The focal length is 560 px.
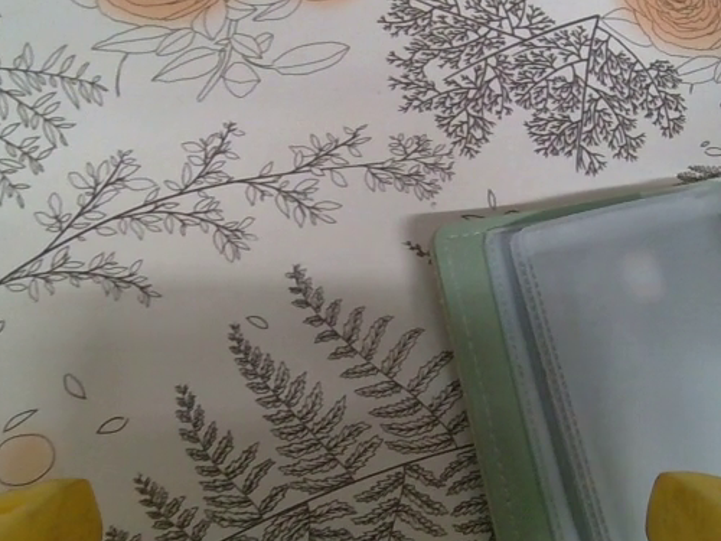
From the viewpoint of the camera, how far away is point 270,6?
151 millimetres

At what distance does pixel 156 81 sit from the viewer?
0.14 meters

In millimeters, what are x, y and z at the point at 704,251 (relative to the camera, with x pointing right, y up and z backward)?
(85, 5, -137)

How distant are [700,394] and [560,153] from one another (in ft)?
0.22

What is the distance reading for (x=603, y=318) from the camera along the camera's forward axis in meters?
0.13

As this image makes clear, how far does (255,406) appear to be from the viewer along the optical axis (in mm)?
127

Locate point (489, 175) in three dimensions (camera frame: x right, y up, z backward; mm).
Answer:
(33, 24, -145)

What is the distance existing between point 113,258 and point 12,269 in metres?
0.02

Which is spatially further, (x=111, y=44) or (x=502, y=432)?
(x=111, y=44)

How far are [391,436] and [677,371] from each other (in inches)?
2.70

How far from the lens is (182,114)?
14.2 centimetres

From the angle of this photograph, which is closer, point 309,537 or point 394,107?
point 309,537

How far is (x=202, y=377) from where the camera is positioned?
12.7 cm

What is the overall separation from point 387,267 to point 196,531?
73mm

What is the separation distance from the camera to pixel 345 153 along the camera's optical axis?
0.469 feet

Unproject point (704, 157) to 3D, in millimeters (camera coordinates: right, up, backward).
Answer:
(93, 30, -151)

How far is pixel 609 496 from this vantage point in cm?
11.8

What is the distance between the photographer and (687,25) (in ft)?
0.53

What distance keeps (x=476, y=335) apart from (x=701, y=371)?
5.4 centimetres

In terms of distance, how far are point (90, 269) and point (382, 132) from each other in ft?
0.26

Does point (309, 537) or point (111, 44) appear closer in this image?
point (309, 537)
